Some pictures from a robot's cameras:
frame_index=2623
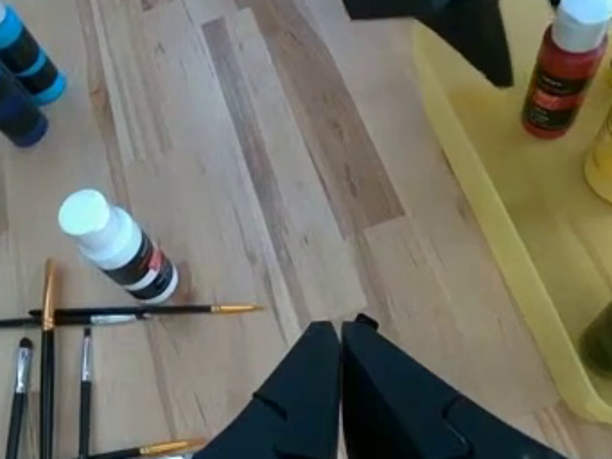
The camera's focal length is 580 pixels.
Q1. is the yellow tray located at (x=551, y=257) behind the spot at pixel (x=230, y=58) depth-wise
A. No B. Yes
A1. A

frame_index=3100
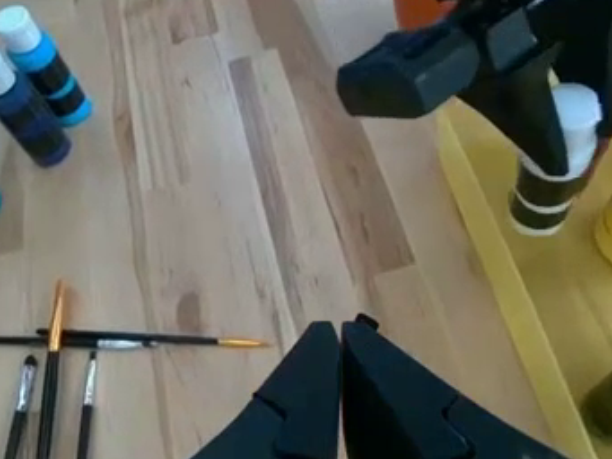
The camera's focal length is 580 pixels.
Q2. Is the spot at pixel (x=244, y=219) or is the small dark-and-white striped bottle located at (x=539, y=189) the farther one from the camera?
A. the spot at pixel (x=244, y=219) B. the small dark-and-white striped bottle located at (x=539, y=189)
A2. A

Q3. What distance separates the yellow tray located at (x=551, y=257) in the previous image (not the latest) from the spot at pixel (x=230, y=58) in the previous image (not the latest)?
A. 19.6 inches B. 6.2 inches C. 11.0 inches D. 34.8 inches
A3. C

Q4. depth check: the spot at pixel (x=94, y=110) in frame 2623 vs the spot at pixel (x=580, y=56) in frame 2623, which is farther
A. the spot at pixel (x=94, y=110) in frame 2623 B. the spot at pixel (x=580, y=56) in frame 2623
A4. A

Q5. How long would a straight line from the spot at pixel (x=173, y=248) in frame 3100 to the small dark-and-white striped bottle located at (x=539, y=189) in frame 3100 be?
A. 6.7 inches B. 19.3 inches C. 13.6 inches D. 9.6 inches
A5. D

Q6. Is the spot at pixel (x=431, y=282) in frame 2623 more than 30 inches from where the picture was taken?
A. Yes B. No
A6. B

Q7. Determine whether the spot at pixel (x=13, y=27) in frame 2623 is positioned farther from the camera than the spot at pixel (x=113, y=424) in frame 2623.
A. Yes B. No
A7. A

